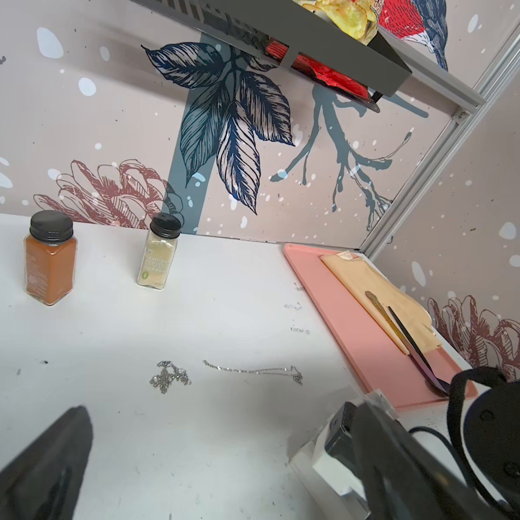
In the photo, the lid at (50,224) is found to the left of the gripper.
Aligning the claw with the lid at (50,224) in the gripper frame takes 0.189 m to the left and 0.031 m down.
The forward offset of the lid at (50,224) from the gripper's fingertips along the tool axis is 0.242 m.
